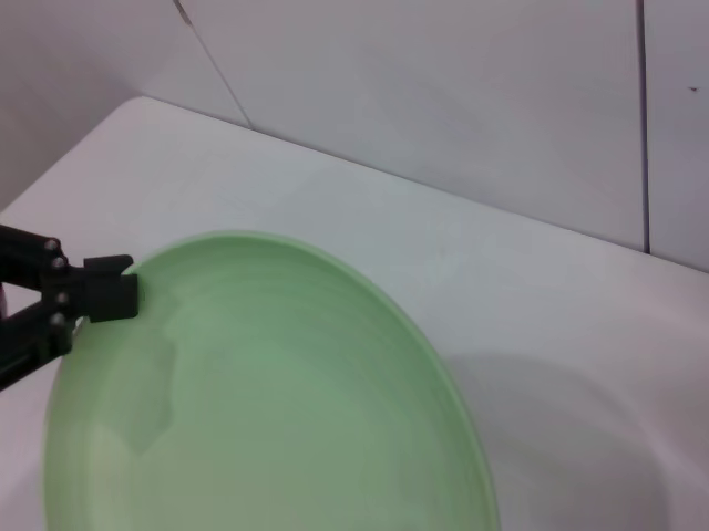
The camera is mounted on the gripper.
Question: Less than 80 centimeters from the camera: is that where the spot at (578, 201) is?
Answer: Yes

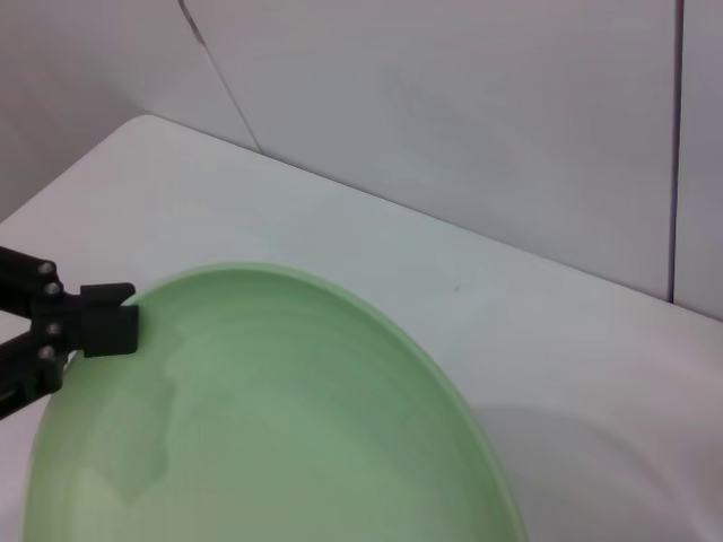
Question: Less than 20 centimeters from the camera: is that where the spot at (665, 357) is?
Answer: No

